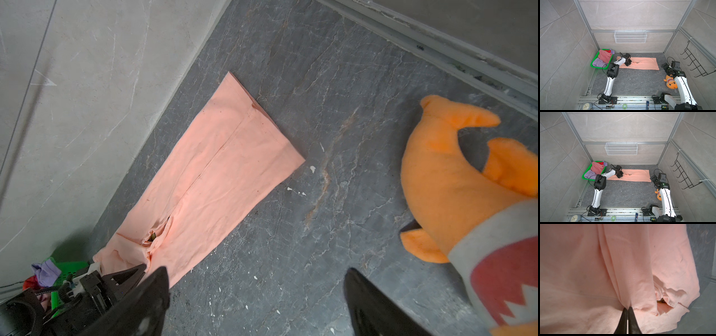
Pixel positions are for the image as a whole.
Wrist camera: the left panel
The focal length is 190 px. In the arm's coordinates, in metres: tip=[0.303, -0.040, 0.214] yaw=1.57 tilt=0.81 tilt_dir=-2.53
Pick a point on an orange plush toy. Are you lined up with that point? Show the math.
Orange plush toy: at (453, 180)
Going straight down, the gripper lands at: (329, 227)
Gap right in the picture ≈ 0.120 m
Gap up in the picture ≈ 0.052 m
Picture right, in the arm's axes = (cos(yaw), sin(yaw)) = (cos(1.57), sin(1.57)) = (0.001, 1.000)
Picture up, in the arm's axes = (-sin(yaw), cos(yaw)) = (-1.000, 0.001)
Move = gap right × picture right + gap up × picture up = 0.120 × (0.001, 1.000) + 0.052 × (-1.000, 0.001) = (-0.052, 0.120) m
Target = tip + move = (0.303, -0.040) + (-0.052, 0.120) = (0.251, 0.080) m
Distance to move = √((-0.052)² + 0.120²) = 0.131 m
Lined up (within 0.02 m)? 0.131 ≥ 0.02, so no
